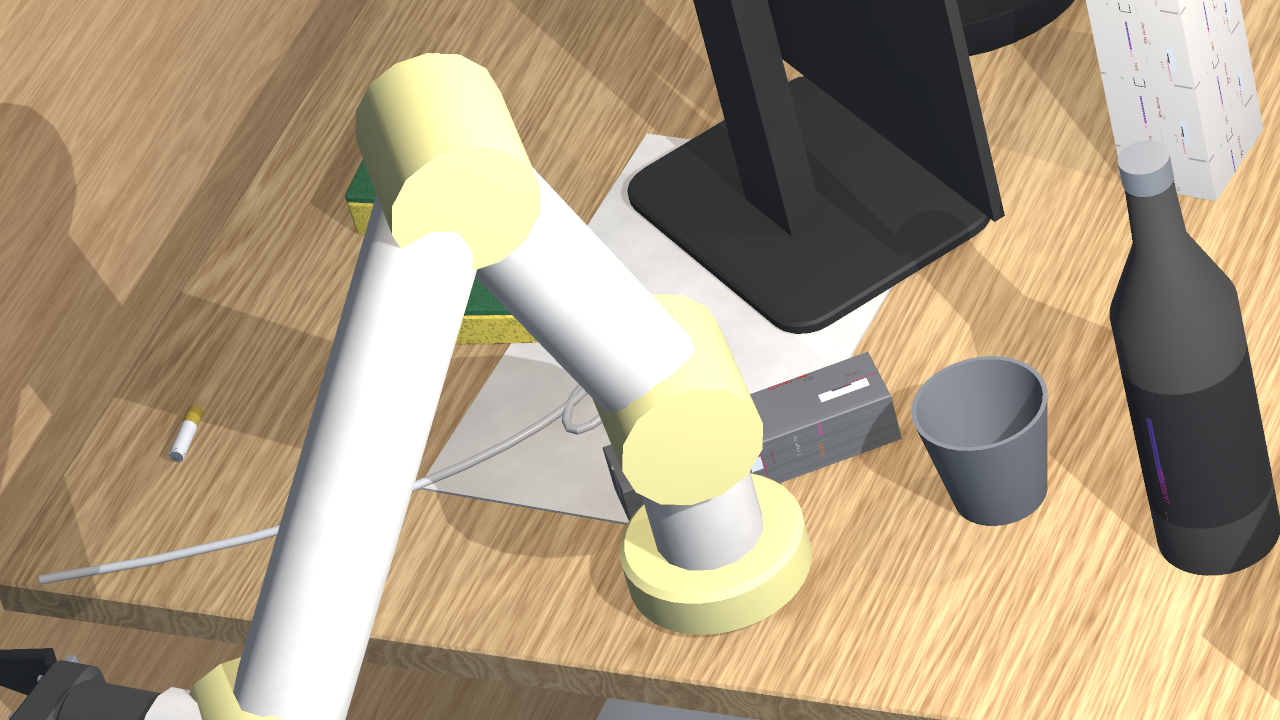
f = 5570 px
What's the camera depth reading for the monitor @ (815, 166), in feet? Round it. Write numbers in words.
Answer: Twelve feet
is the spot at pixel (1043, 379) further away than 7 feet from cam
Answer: Yes
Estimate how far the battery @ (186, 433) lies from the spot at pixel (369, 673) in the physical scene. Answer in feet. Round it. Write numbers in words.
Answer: Two feet
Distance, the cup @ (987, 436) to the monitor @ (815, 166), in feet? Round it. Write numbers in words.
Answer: One foot
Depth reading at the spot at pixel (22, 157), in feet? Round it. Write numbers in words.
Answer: Twelve feet
